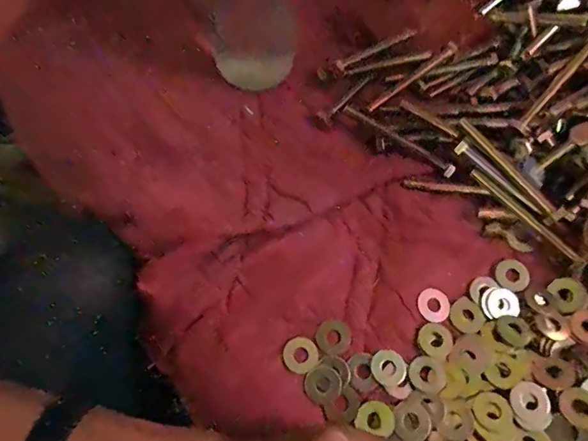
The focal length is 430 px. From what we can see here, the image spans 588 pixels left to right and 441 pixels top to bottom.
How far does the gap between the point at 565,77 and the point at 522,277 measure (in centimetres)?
15.8

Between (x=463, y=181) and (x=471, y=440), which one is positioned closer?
(x=471, y=440)

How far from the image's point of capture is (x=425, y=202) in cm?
35.7

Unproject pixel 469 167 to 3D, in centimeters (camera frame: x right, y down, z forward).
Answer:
(14.1, -4.2, 34.9)

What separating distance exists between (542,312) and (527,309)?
0.034 ft

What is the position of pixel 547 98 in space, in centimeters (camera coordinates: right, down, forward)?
(19.8, -9.5, 33.9)

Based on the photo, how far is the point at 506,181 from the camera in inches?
13.54

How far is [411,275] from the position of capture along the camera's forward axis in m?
0.332

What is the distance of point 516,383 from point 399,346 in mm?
79

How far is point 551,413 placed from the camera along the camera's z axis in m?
0.283

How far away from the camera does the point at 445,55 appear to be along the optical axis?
1.292ft

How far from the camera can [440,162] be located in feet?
1.188

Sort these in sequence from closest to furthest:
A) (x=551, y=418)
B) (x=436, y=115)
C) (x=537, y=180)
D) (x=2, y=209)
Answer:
(x=551, y=418) < (x=537, y=180) < (x=436, y=115) < (x=2, y=209)

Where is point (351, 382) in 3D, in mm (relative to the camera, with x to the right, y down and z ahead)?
(39, 112, 300)

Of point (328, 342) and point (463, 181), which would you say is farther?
point (463, 181)

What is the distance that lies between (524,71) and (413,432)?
30.6 centimetres

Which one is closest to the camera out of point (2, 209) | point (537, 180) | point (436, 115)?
point (537, 180)

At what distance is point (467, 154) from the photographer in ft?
1.129

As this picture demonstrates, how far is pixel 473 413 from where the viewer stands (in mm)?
288

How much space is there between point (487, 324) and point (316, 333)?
126 millimetres

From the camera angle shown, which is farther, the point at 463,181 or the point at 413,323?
the point at 463,181

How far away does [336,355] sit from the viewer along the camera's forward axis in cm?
30.8

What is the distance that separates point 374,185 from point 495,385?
0.169 m
